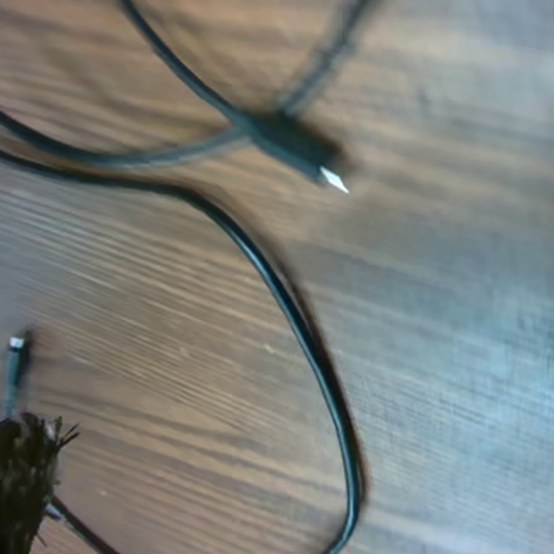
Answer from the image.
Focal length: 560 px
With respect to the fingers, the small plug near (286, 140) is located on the left.
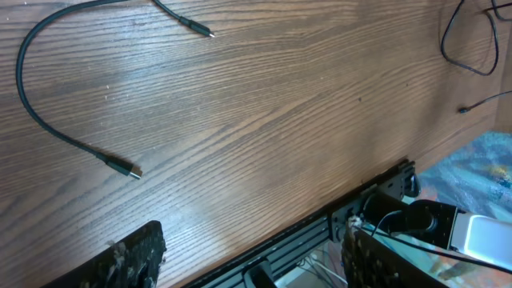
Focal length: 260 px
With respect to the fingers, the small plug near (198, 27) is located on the left.
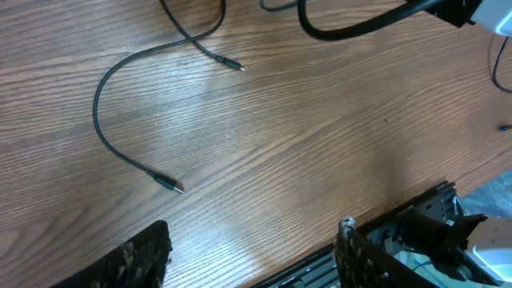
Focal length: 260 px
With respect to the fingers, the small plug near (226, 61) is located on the left.
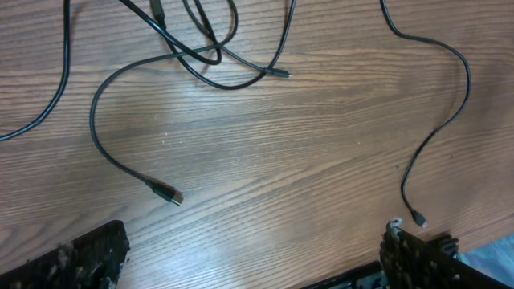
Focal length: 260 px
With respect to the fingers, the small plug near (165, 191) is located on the left.
